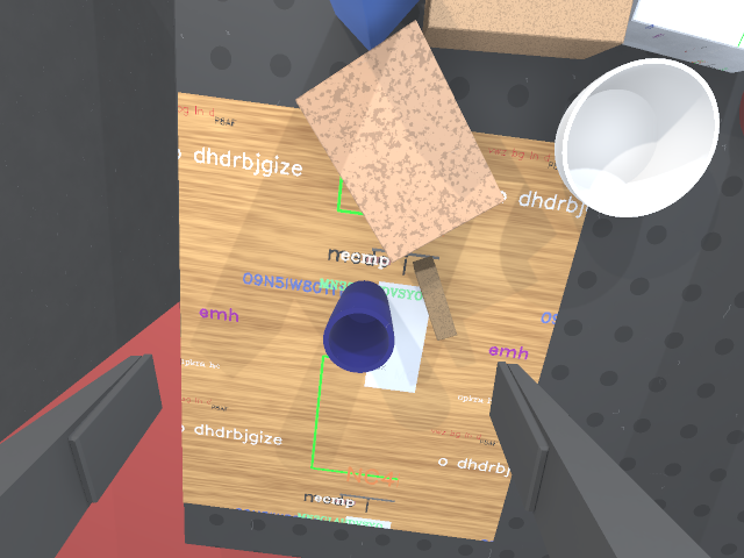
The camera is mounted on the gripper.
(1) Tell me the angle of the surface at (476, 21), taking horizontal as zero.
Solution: approx. 0 deg
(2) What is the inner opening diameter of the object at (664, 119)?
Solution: approx. 10.1 cm
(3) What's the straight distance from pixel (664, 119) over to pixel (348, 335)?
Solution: approx. 30.8 cm
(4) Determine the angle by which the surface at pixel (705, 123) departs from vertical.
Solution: approx. 6 deg
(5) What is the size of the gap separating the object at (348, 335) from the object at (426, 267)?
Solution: approx. 3.0 cm
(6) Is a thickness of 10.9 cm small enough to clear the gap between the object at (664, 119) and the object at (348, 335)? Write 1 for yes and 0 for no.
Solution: 1
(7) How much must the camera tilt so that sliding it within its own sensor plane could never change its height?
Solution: approx. 18 deg
